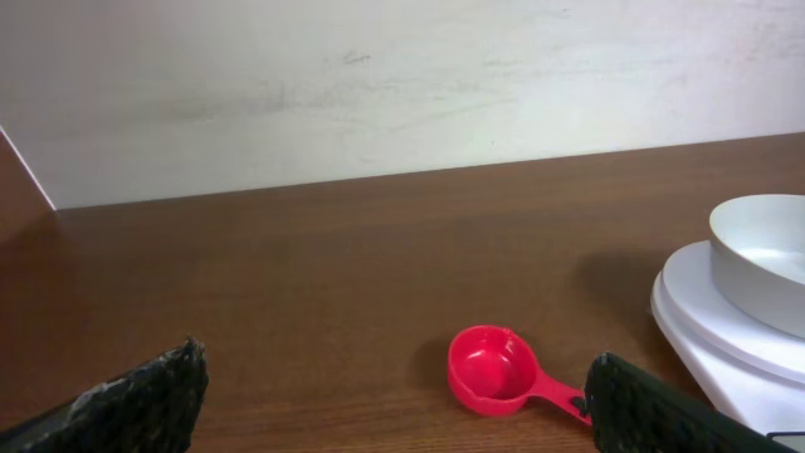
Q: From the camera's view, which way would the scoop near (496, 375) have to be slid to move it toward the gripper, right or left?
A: left
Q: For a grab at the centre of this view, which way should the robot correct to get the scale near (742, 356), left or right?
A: right
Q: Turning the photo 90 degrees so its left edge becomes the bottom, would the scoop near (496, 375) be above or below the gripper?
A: above
